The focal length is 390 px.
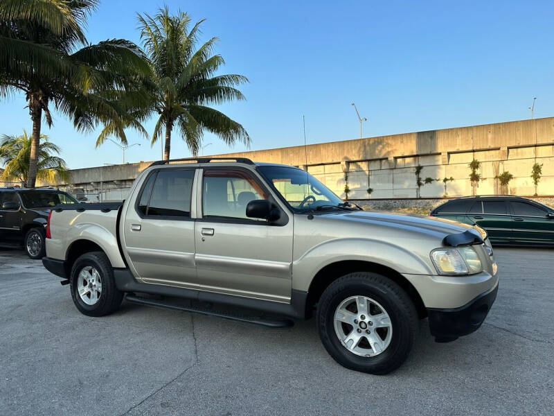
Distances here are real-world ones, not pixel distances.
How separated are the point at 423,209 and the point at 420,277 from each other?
19.7 metres

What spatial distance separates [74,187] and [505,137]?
1392 inches

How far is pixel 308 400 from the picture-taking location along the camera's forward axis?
9.12ft

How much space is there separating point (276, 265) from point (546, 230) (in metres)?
9.45

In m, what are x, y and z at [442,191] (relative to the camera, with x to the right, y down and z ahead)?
(9.17, -0.94, 21.38)

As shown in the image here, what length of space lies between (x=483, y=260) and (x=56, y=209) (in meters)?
5.18

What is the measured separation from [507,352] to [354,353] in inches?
59.2

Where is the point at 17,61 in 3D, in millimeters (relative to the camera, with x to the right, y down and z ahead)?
(-8361, -4722, 12469)

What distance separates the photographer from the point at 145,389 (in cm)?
296

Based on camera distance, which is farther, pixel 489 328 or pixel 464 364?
pixel 489 328

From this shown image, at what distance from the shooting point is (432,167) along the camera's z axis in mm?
21547

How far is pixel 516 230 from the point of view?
10305mm

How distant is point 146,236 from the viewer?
4367mm

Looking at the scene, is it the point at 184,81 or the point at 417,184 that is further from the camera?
the point at 417,184

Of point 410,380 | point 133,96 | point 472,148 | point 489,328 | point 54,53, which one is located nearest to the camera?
point 410,380

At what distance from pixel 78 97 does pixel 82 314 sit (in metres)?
13.1

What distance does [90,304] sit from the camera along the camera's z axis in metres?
4.86

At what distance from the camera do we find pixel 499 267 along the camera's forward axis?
7762 mm

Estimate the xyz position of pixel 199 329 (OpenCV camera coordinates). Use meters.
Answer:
(-0.86, 1.35, 4.29)

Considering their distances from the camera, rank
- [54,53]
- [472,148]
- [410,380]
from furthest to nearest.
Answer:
[472,148] > [54,53] > [410,380]

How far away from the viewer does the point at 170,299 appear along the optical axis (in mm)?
5379

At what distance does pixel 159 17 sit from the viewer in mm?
18906

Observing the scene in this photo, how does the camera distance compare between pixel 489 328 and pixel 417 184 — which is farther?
pixel 417 184
